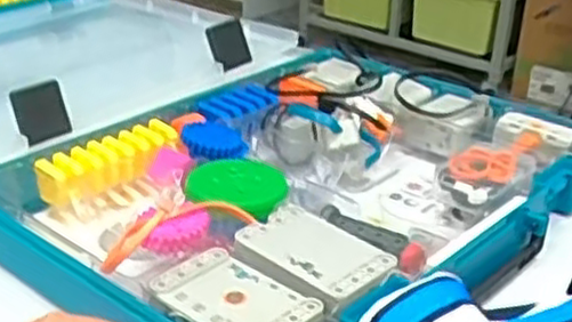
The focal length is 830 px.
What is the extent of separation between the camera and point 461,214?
53.3 centimetres

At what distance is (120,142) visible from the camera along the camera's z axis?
536 mm

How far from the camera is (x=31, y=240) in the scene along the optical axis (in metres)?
0.440

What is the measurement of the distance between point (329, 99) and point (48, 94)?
0.199 m

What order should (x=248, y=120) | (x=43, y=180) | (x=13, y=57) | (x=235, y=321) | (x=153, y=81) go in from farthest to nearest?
1. (x=13, y=57)
2. (x=153, y=81)
3. (x=248, y=120)
4. (x=43, y=180)
5. (x=235, y=321)

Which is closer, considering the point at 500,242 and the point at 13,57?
the point at 500,242

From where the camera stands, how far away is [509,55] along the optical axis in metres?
2.357

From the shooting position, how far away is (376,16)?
257.1 centimetres

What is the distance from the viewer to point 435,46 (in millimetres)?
2433

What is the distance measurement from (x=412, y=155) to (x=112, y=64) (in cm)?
29.7

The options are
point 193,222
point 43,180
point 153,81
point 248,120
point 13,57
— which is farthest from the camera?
point 13,57

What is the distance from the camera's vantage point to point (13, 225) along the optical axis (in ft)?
1.471

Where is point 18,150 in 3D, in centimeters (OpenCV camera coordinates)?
(-17.8, -0.7, 54.6)

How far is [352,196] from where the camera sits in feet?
1.832

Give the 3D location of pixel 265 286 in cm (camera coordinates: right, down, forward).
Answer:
(-1.0, 6.2, 40.7)

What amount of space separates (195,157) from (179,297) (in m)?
0.155

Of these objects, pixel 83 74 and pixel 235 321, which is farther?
pixel 83 74

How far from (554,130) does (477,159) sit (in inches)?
2.94

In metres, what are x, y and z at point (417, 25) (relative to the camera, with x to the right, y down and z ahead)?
(0.374, -0.386, 2.418)

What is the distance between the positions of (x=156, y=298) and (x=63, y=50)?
0.460 meters

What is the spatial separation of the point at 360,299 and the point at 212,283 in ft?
0.237

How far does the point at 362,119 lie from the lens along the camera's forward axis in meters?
0.584

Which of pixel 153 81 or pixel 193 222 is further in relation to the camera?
pixel 153 81
